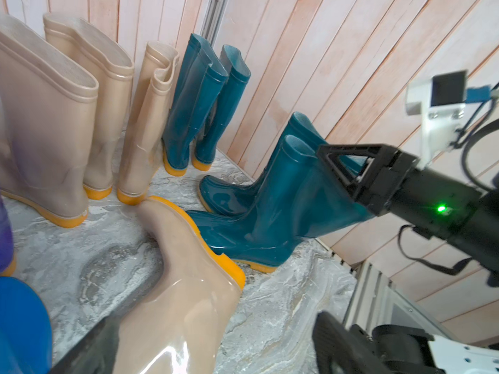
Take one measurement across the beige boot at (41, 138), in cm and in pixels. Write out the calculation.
Actual span ≈ 25.9 cm
Edge pixels: (39, 36), (44, 216)
Span in pixels = √((44 − 39)² + (216 − 36)²) = 180 px
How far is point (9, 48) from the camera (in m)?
0.266
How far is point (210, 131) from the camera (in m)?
0.574
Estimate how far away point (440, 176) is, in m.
0.240
